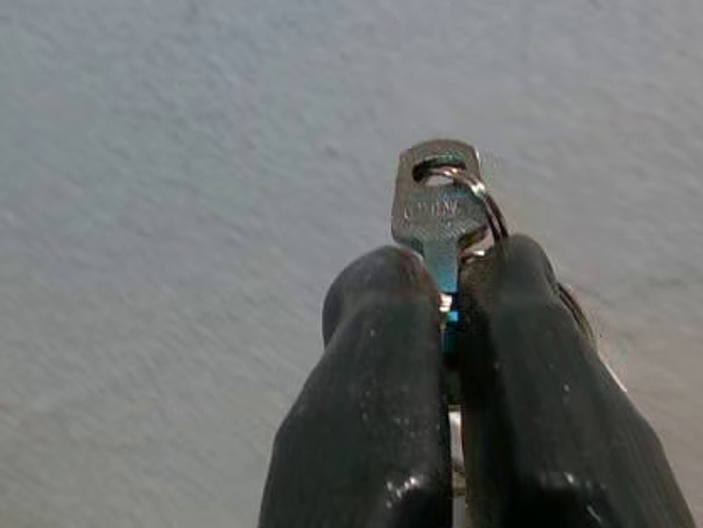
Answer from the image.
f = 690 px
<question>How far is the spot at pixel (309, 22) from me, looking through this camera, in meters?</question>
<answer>0.141 meters</answer>
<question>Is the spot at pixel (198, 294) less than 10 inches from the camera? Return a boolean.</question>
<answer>true</answer>
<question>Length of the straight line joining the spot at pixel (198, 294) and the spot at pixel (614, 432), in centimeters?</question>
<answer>11.4 centimeters</answer>
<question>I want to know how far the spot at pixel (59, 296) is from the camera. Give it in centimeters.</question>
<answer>17.2 centimeters</answer>
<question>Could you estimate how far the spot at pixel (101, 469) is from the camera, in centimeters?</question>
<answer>17.5 centimeters</answer>
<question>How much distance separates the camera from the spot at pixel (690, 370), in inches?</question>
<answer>4.9 inches</answer>
